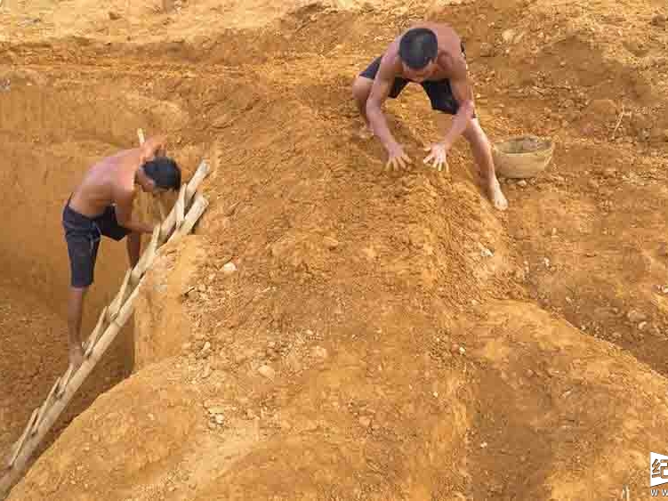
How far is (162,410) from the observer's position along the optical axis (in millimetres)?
2695

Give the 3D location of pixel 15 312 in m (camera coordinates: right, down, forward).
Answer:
(-2.75, 0.54, 5.91)

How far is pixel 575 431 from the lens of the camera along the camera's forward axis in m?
2.58

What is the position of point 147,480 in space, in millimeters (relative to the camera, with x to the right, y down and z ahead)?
(-694, 855, 2544)

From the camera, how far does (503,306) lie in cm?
317

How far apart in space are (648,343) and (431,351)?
41.5 inches

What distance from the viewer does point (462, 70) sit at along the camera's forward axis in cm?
354

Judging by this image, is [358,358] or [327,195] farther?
[327,195]

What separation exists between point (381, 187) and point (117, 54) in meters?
3.47

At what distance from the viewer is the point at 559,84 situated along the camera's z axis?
4922mm

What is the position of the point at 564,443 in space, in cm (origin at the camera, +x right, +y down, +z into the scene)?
(85, 71, 255)

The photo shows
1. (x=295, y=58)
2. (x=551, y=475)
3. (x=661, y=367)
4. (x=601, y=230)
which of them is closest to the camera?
(x=551, y=475)

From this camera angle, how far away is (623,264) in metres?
3.51

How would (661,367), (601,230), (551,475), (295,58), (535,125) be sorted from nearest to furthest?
(551,475), (661,367), (601,230), (535,125), (295,58)

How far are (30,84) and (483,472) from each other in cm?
469

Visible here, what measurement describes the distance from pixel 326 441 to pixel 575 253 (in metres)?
1.83

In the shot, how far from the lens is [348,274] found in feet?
10.3

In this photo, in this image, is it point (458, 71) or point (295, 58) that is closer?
point (458, 71)

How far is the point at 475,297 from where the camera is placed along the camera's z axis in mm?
3192

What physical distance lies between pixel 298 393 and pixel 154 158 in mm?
1851

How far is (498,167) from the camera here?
13.3ft

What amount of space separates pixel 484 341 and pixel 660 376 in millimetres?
722
